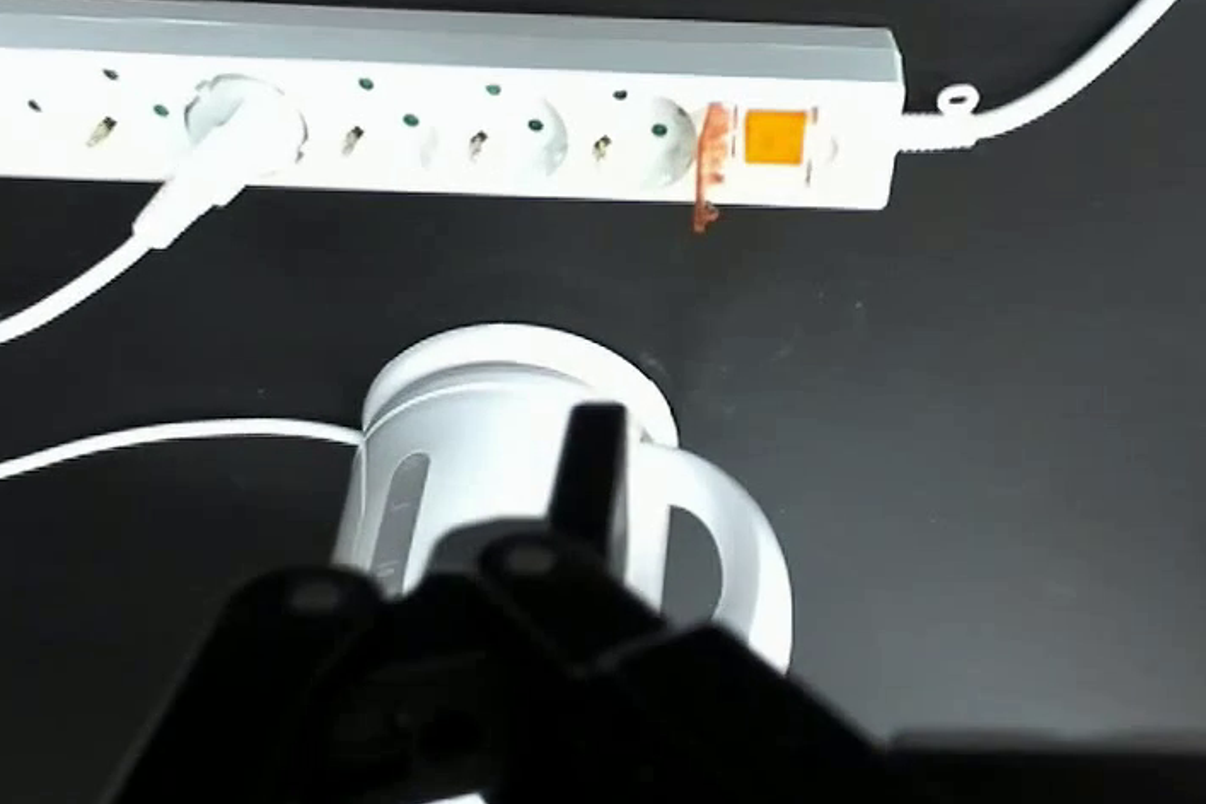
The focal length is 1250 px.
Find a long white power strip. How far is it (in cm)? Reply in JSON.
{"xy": [538, 106], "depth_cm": 41.7}
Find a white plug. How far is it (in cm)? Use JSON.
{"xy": [243, 118], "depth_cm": 39.1}
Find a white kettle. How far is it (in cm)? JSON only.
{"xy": [478, 391], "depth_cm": 48.8}
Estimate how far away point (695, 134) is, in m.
0.42
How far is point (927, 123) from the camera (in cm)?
42.4
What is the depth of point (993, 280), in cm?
49.2
